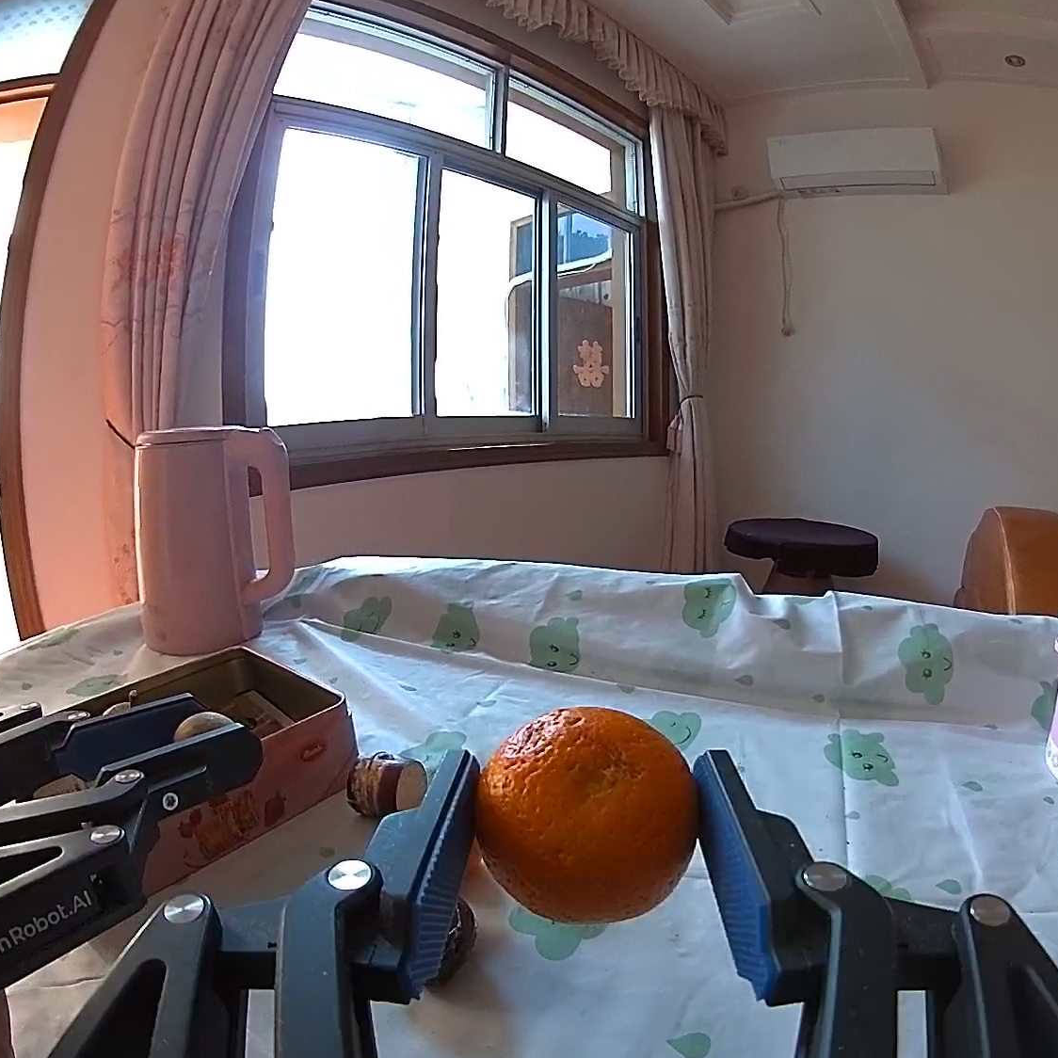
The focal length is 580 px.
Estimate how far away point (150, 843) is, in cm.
9.8
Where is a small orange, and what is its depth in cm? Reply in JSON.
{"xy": [587, 796], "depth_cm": 9.9}
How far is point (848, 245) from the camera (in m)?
1.93
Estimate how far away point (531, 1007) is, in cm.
16.6
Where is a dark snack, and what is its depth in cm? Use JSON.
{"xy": [468, 928], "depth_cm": 18.4}
